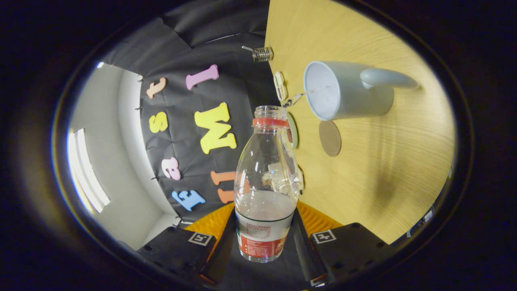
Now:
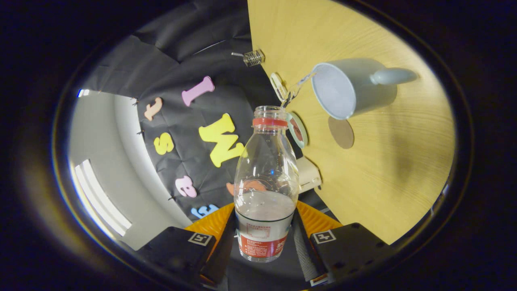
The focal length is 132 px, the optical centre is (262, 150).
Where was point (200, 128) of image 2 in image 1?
[196, 113]
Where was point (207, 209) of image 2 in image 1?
[188, 194]
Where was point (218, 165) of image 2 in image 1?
[206, 151]
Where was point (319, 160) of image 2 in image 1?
[305, 165]
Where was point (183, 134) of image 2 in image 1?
[179, 116]
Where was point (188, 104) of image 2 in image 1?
[190, 88]
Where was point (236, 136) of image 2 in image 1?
[228, 126]
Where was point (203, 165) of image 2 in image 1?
[192, 149]
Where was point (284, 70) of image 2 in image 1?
[289, 70]
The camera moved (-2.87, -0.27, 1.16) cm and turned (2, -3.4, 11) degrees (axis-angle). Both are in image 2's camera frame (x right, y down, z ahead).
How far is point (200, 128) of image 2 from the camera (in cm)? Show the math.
Same point in image 1: (196, 113)
Lens distortion: too large to triangulate
Estimated depth ~ 88.6 cm
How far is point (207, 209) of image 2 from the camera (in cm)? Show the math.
Same point in image 1: (188, 194)
Lens distortion: too large to triangulate
Estimated depth ~ 106.9 cm
